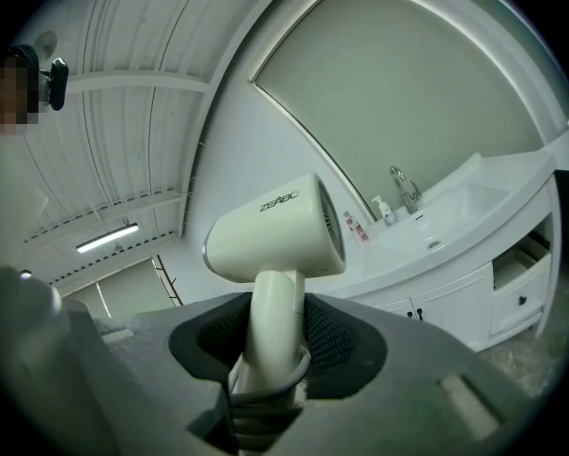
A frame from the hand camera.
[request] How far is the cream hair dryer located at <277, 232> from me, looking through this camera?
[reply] 8.9 cm
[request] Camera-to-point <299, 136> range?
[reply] 88.4 cm
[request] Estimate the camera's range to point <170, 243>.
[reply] 335.0 cm
